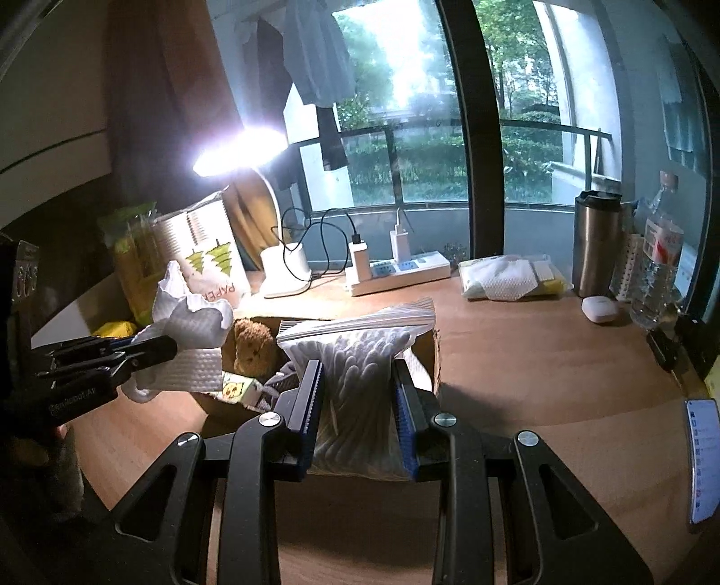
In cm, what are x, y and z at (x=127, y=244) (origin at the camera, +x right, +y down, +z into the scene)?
(-43.5, -9.5, 38.9)

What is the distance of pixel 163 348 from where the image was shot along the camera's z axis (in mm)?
158

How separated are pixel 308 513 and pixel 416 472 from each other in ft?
0.590

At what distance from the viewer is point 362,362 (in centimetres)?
11.7

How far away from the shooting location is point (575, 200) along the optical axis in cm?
31.0

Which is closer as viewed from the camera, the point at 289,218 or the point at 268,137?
the point at 268,137

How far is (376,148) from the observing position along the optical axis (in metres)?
0.556

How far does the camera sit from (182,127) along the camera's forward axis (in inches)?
16.90

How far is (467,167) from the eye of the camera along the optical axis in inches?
20.29

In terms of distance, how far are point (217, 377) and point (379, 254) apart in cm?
50.4

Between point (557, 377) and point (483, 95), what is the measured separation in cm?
49.7

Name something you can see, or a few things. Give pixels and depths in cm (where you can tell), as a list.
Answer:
- steel tumbler (596, 243)
- brown plush (250, 344): 31.4 cm
- water bottle (657, 270)
- bagged cloth (509, 277): 38.4 cm
- phone (702, 459)

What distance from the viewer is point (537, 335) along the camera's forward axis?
0.306 meters

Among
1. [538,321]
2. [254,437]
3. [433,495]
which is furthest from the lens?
[538,321]

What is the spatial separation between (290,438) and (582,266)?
469 millimetres

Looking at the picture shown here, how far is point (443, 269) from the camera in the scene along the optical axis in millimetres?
482

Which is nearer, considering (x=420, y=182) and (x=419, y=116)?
(x=419, y=116)

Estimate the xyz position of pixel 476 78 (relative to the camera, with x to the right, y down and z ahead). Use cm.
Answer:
(23.2, -41.3, 37.2)
